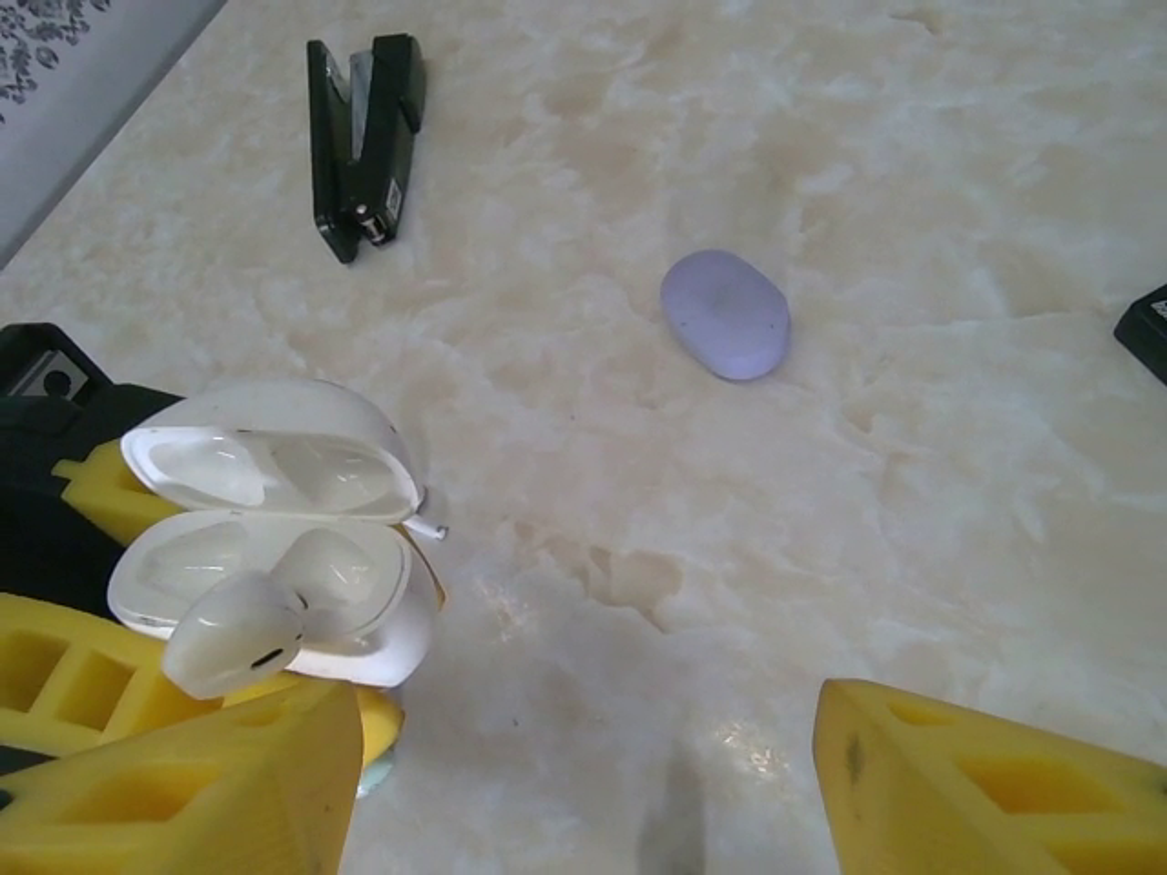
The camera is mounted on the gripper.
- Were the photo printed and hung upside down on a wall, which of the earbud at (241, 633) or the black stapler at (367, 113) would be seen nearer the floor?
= the black stapler
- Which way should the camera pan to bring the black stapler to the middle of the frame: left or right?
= left
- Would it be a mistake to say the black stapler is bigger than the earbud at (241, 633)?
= no
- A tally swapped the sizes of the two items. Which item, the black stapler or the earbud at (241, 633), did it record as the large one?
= the earbud
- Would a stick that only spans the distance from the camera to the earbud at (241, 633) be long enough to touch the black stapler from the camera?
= no
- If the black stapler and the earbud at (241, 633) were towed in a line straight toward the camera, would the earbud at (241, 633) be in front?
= yes
